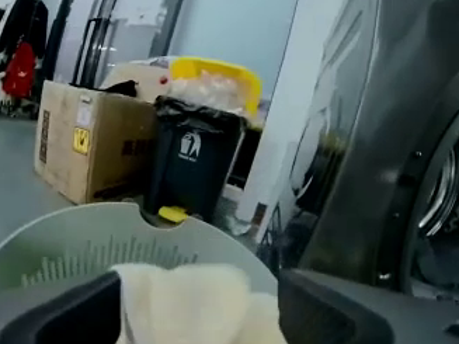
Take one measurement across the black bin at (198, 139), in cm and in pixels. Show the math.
Physical size ≈ 31.8 cm
Edges: (155, 154), (231, 164)
Size in the image = sqrt((231 - 155)^2 + (164 - 154)^2) = 77 px
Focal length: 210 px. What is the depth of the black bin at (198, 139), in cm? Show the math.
Distance from the camera = focal length * physical size / size in the image = 210 * 31.8 / 77 = 86.7 cm
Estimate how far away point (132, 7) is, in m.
1.59
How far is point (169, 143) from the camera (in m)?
0.84
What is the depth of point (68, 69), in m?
1.97
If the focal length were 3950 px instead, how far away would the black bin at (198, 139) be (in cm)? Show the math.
Distance from the camera = focal length * physical size / size in the image = 3950 * 31.8 / 77 = 1631.3 cm
